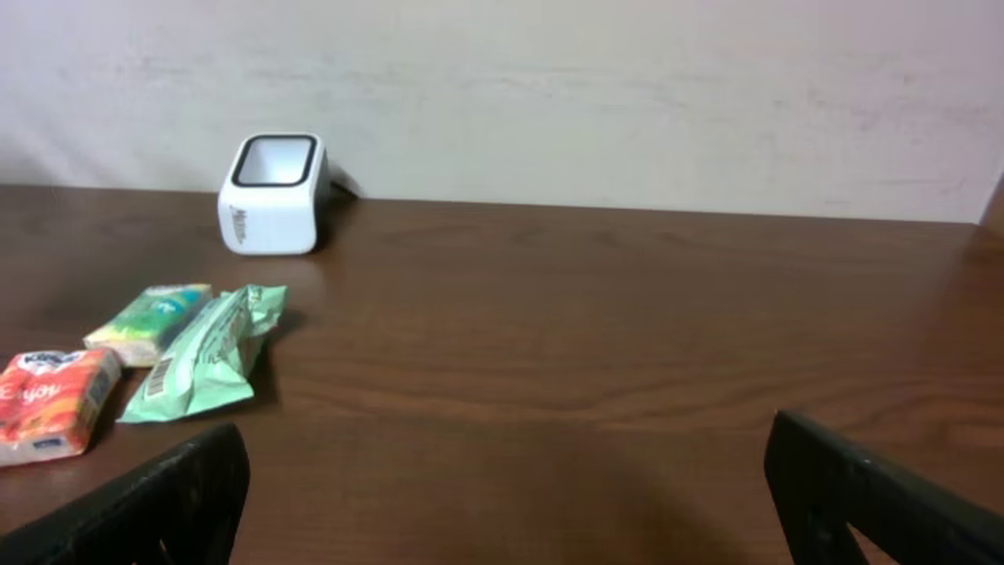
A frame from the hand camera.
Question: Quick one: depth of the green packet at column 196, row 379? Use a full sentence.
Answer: Along the camera's viewing axis, the green packet at column 196, row 379 is 29.8 centimeters out.

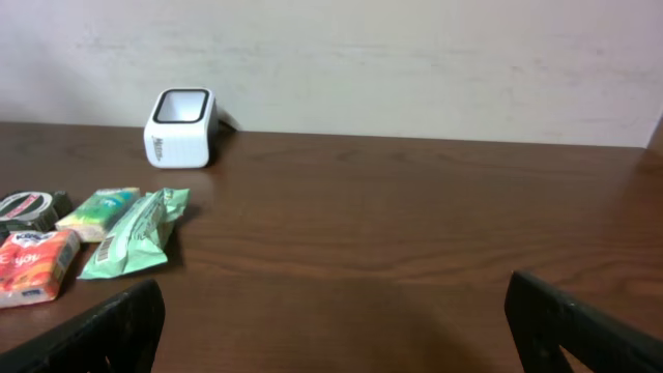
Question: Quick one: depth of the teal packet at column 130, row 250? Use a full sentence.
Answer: Along the camera's viewing axis, the teal packet at column 130, row 250 is 29.8 centimeters out.

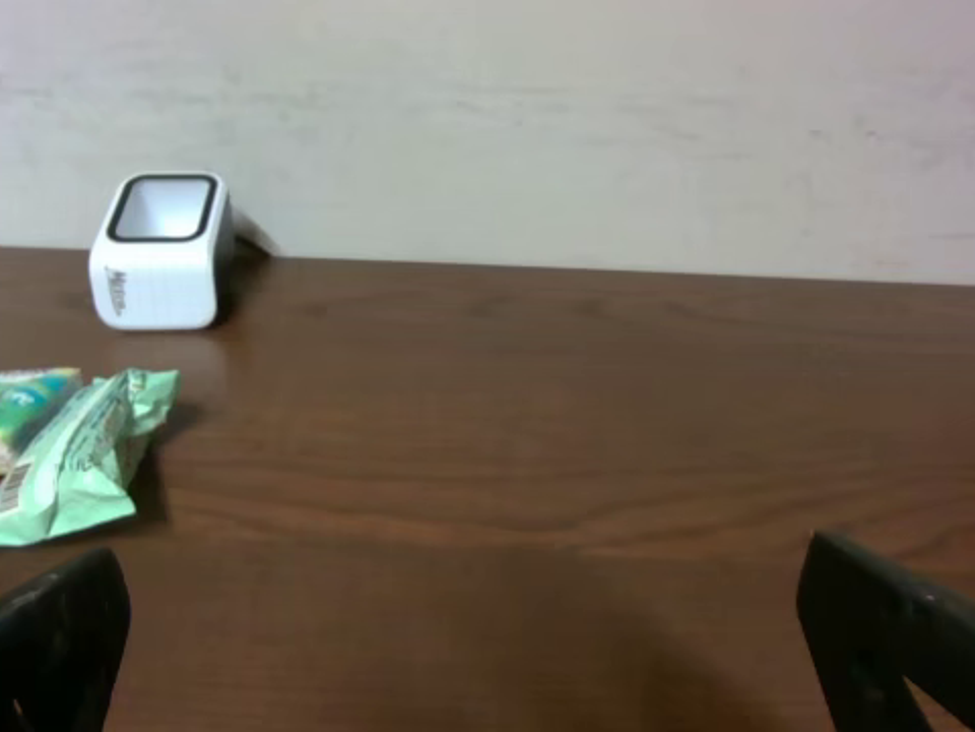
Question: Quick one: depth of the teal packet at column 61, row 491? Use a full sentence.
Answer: Along the camera's viewing axis, the teal packet at column 61, row 491 is 29.8 centimeters out.

